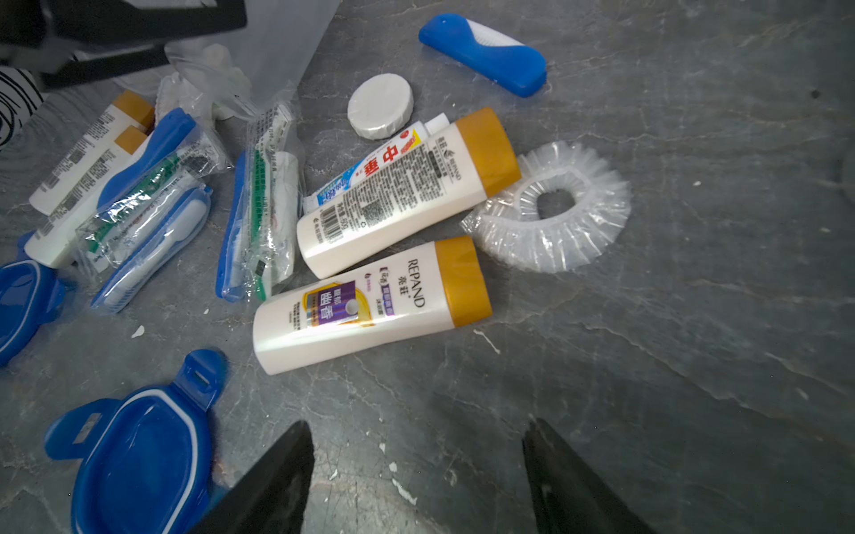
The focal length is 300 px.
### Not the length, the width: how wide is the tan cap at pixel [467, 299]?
Approximately 0.7 in

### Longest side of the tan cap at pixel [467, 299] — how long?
Approximately 1.5 in

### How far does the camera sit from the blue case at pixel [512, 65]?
Approximately 7.2 in

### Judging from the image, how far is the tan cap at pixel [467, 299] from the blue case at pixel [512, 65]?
Approximately 5.6 in

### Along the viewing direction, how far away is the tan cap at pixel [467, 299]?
Approximately 5.2 in

